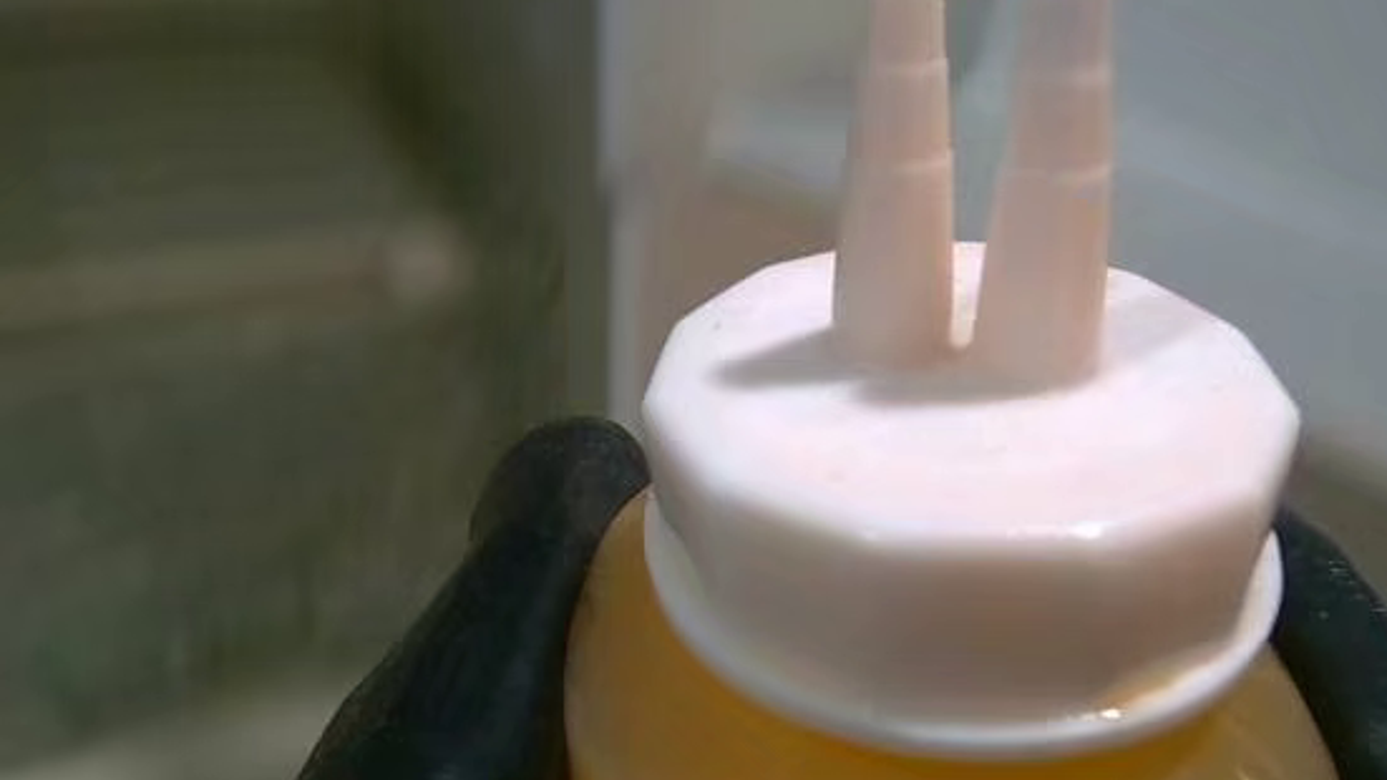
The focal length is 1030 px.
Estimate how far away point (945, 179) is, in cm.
6.2
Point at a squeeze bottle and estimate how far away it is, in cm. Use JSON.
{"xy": [947, 756], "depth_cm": 5.4}
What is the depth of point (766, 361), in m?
0.06
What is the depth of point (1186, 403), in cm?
5.8
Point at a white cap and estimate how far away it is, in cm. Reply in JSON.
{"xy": [970, 479], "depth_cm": 5.5}
